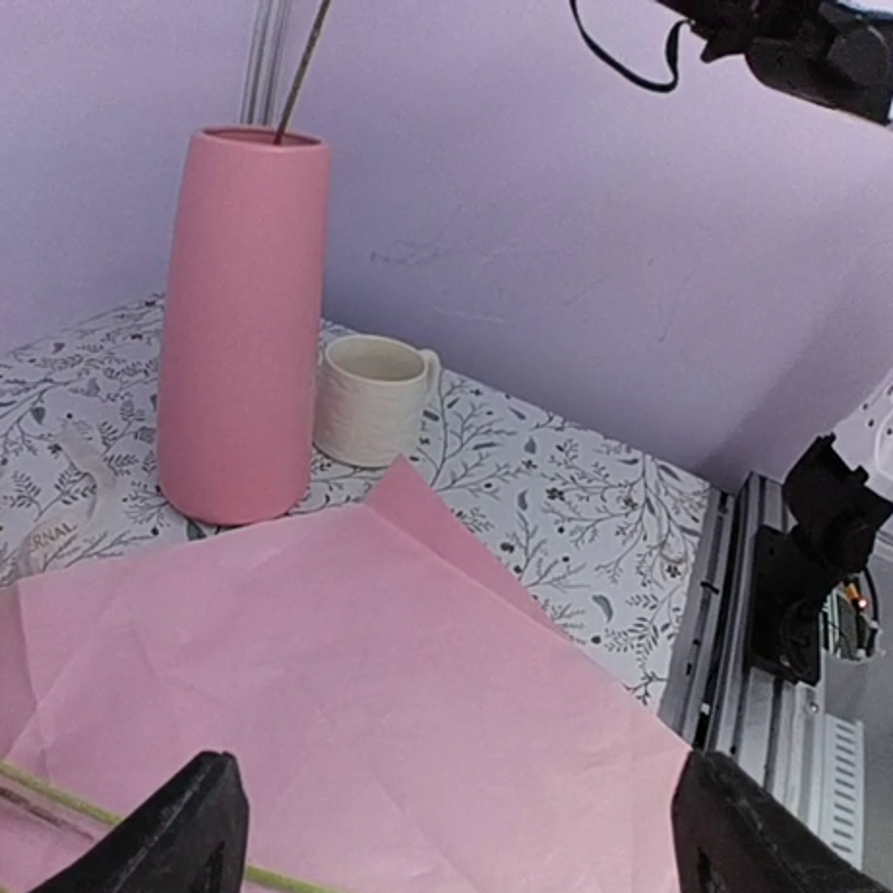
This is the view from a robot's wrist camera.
Report the 3D vector pointing from the gripper's fingertips to the vase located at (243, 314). Axes: x right, y down, z forward. Units: mm.
[-131, -137, 285]
